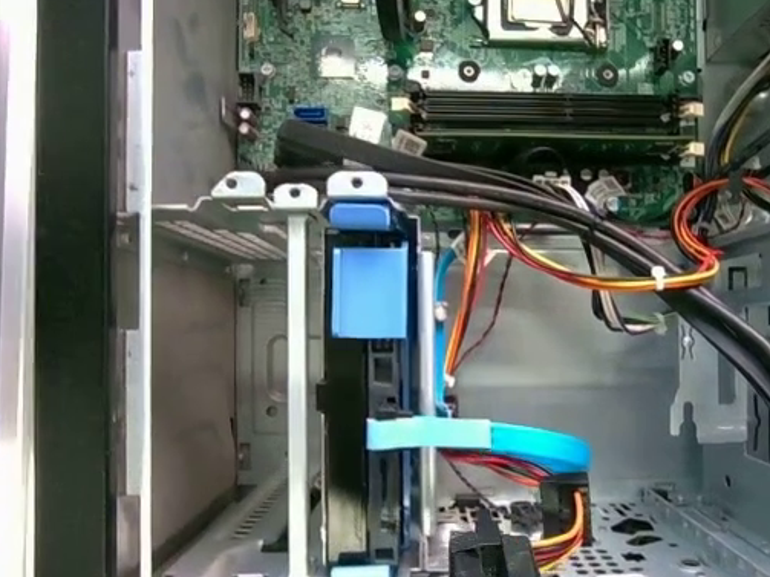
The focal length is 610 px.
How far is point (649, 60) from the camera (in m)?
0.327
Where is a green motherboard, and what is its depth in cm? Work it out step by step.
Pixel: (317, 54)
Edge pixels: (242, 84), (698, 84)
Apparent size = 698 - 242 = 456 px
Physical size ≈ 24.2 cm
Distance = focal length × physical size / apparent size = 610 × 24.2 / 456 = 32.4 cm
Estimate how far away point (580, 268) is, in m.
0.339
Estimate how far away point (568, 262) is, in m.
0.339
